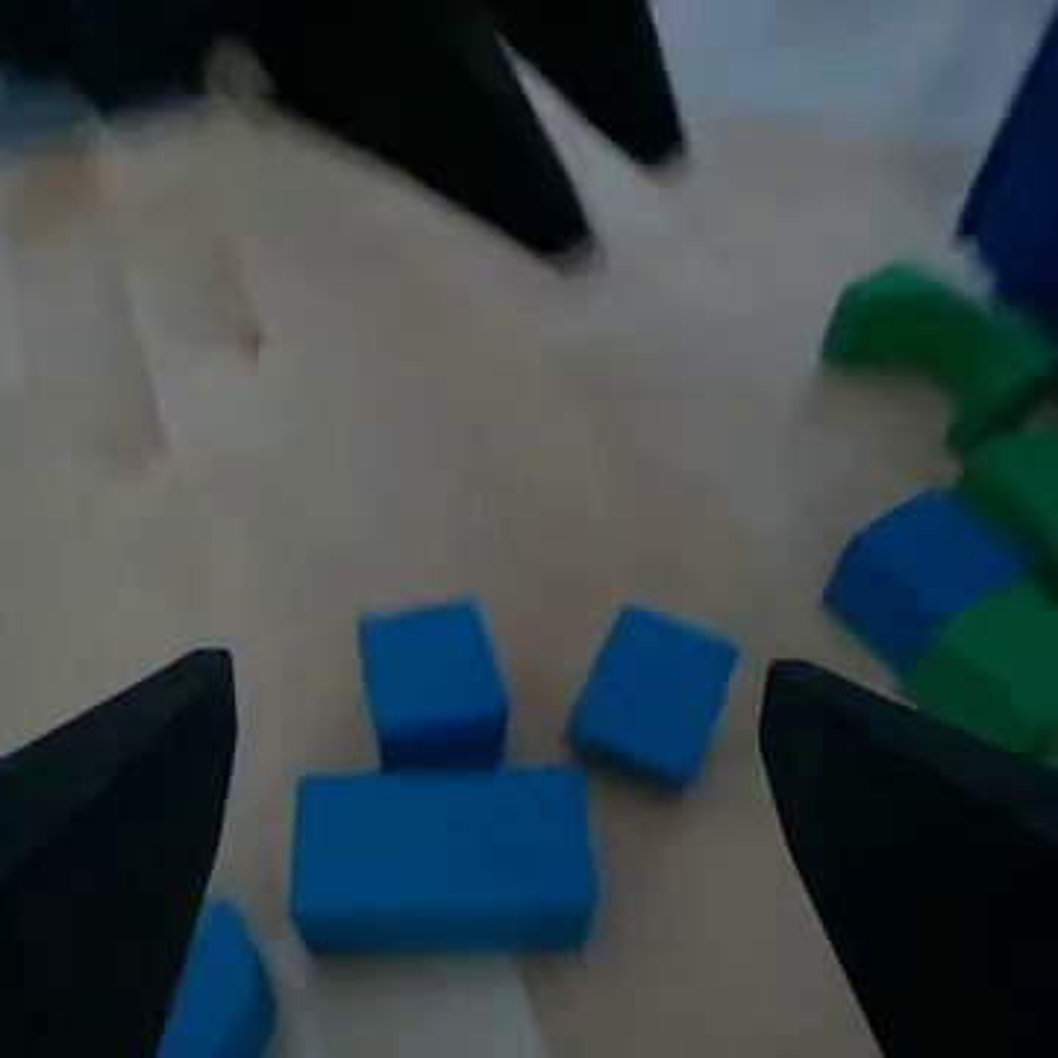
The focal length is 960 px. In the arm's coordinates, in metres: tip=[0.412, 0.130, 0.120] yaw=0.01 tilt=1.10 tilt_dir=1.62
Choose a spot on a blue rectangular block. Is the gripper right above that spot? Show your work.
Blue rectangular block: at (442, 856)
Where the gripper would land: (499, 1005)
Offset right in the image ~ -0.011 m
Offset up in the image ~ 0.019 m
Image right, in the arm's axes = (cos(yaw), sin(yaw)) = (cos(0.01), sin(0.01)) = (1.000, 0.010)
Image up, in the arm's axes = (-sin(yaw), cos(yaw)) = (-0.010, 1.000)
Move = offset right * image right + offset up * image up = -0.011 * (1.000, 0.010) + 0.019 * (-0.010, 1.000) = (-0.011, 0.019) m
Goal = tip + move = (0.412, 0.130) + (-0.011, 0.019) = (0.401, 0.149) m
Distance to move = sqrt((-0.011)**2 + 0.019**2) = 0.022 m
Lined up (within 0.02 m)? 0.022 >= 0.02, so no
